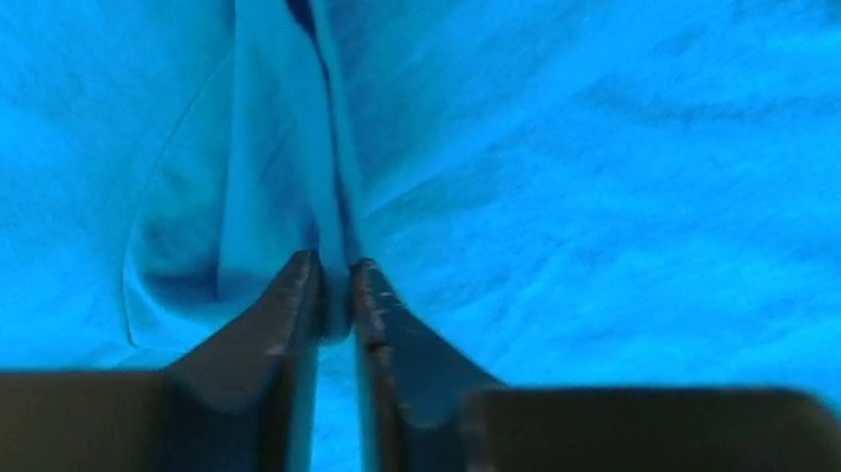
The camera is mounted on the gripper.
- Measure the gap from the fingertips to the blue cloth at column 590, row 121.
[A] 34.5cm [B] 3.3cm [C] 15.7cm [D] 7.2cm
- D
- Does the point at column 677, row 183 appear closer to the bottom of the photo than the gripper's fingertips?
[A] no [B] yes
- A
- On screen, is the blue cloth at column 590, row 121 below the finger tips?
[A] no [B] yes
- A
